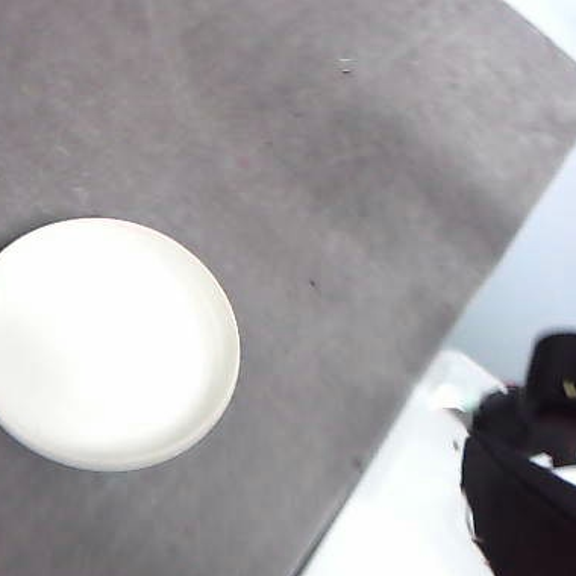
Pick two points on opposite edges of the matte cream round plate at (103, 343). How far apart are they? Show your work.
Physical size ≈ 19.5 cm
Edges: (101, 219), (101, 469)
Apparent size = 469 - 219 = 250 px
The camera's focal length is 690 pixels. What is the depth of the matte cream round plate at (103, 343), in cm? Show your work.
Depth = focal length * physical size / apparent size = 690 * 19.5 / 250 = 53.8 cm
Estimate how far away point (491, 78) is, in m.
0.81
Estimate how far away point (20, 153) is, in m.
0.58
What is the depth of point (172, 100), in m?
0.66
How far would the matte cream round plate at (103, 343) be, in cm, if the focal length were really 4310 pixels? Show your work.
Depth = focal length * physical size / apparent size = 4310 * 19.5 / 250 = 336.2 cm
